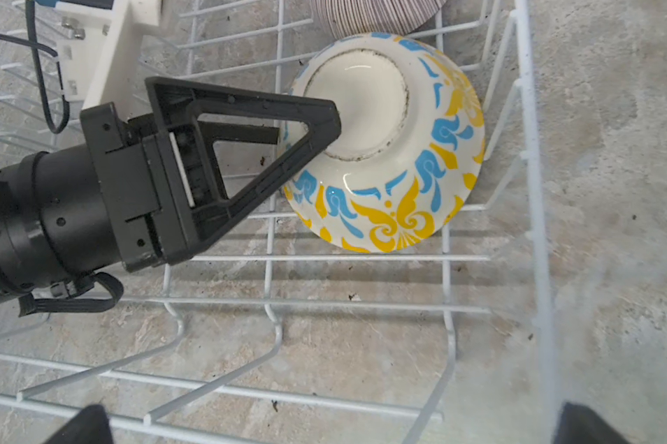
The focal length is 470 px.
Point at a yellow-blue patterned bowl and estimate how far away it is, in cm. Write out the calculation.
Pixel: (391, 179)
Opposite edges: (378, 251), (393, 35)
Apparent size = sqrt((393 - 378)**2 + (251 - 35)**2) = 217 px
Actual size ~ 10.3 cm
Distance = focal length * actual size / apparent size = 470 * 10.3 / 217 = 22.3 cm
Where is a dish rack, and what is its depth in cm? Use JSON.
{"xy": [228, 48], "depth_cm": 38.3}
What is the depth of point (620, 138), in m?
0.25
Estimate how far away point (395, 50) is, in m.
0.23
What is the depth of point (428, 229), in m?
0.24
